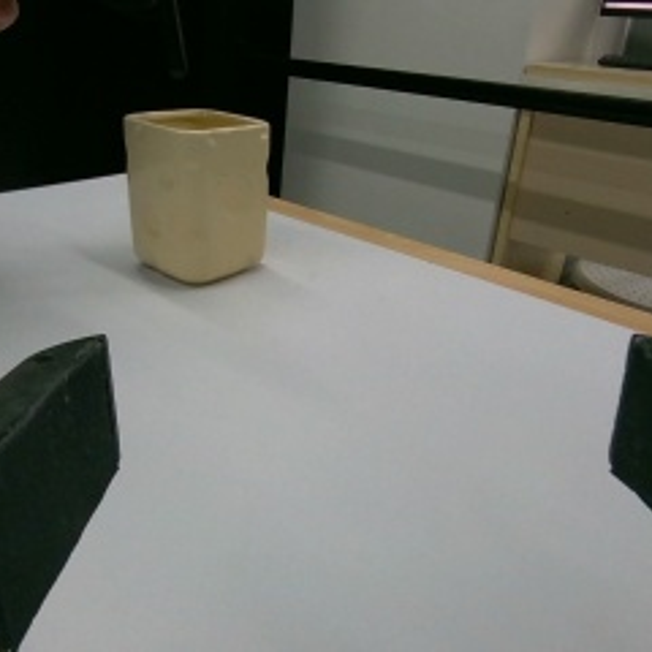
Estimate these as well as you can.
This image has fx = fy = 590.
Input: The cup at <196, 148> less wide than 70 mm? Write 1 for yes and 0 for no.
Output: 0
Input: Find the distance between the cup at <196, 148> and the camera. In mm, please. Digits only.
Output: 376
